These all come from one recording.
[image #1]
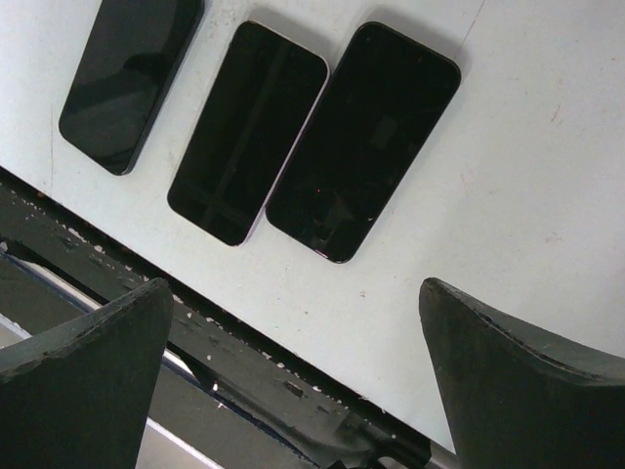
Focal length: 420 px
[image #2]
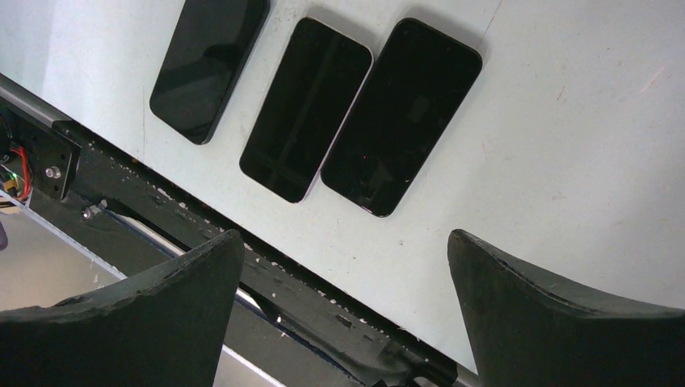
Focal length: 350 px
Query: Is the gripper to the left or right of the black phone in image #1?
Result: right
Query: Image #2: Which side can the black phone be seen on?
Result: left
